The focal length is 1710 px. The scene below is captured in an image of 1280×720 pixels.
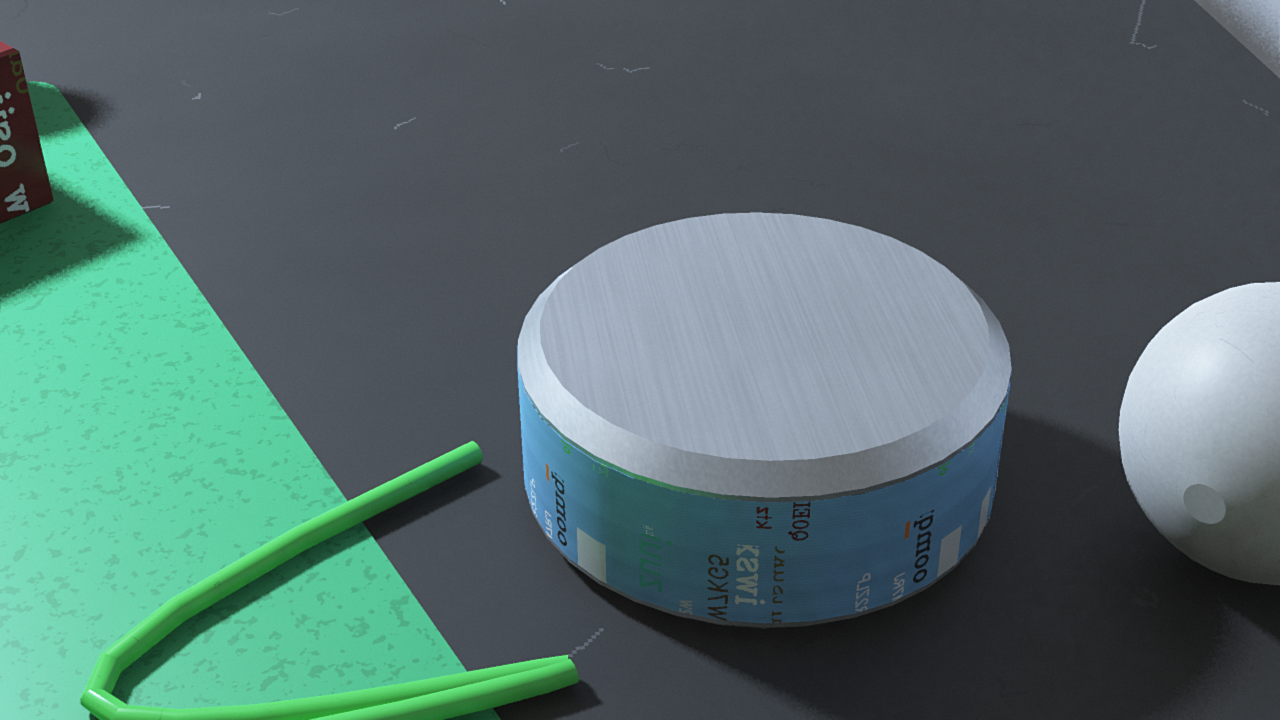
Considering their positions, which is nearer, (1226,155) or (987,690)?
(987,690)

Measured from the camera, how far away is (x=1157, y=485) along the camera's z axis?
0.276 metres

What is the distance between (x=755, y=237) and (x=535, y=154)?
0.117 meters

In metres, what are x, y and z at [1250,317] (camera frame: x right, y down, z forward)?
(0.096, -0.007, 0.271)

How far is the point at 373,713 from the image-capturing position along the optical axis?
262 millimetres

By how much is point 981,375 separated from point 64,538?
16.2 cm

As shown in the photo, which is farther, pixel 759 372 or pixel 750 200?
pixel 750 200

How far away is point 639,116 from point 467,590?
7.13 inches

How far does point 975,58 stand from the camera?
1.528ft

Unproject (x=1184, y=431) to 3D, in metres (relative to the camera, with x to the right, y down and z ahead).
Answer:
(0.086, 0.011, 0.269)

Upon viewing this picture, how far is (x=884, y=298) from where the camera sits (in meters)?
0.301

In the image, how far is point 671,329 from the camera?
0.964ft

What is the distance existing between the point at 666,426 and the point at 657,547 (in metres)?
0.020

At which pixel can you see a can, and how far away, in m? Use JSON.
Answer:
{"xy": [762, 418], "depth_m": 0.272}

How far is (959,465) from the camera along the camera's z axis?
27.4cm

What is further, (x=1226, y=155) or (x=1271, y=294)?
(x=1226, y=155)

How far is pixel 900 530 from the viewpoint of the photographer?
0.272m

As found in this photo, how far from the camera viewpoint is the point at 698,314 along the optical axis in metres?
0.298
